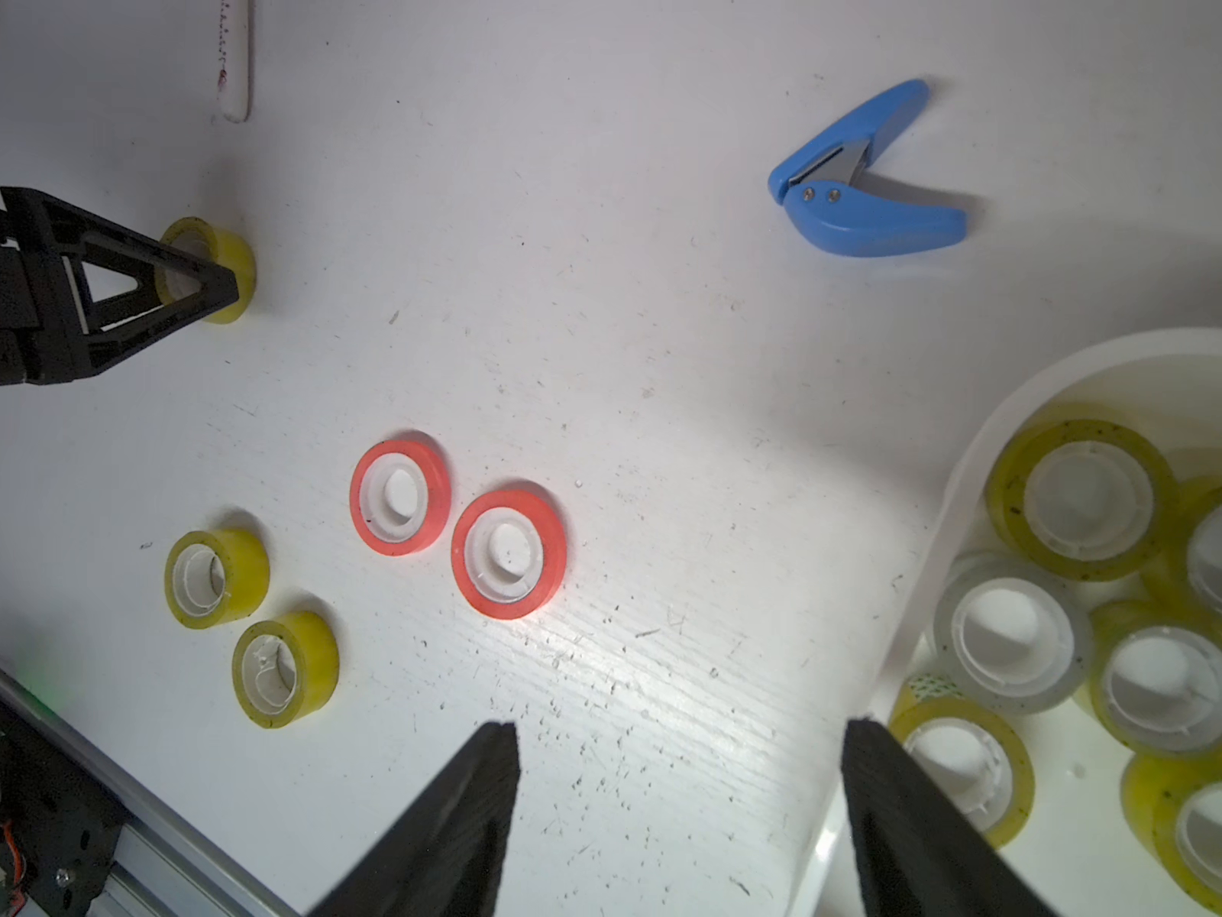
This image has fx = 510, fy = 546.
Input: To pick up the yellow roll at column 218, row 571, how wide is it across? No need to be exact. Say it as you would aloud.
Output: five centimetres
